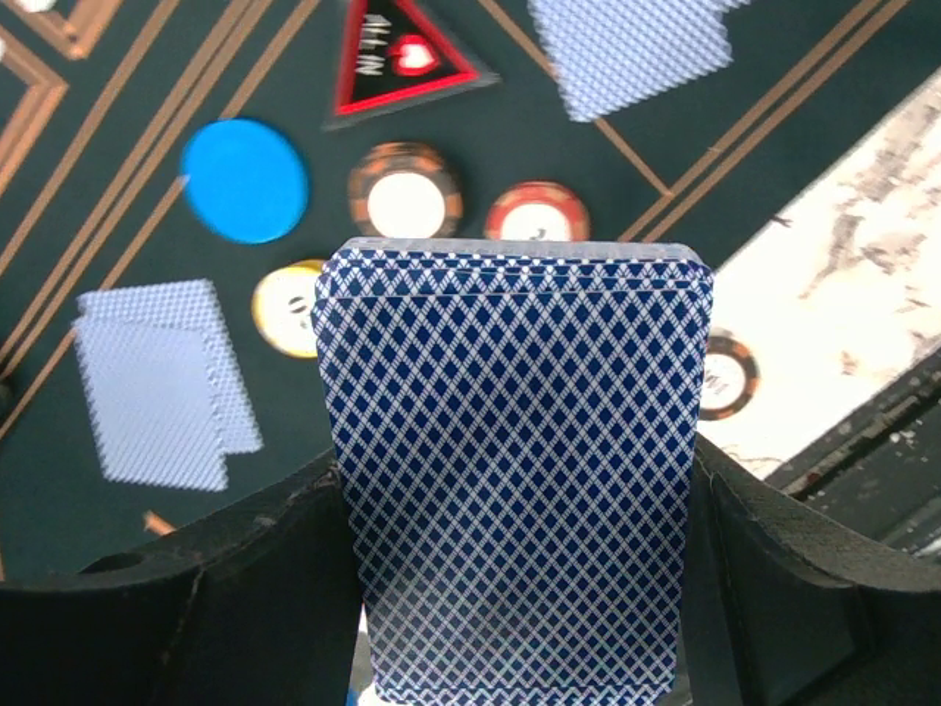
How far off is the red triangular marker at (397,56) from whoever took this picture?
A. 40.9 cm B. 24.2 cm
B
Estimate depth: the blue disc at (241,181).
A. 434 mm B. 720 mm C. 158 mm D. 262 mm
D
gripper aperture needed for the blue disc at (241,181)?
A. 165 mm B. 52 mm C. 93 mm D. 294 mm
B
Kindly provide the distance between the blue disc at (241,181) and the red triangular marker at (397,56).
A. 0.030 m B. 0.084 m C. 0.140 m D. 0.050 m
B
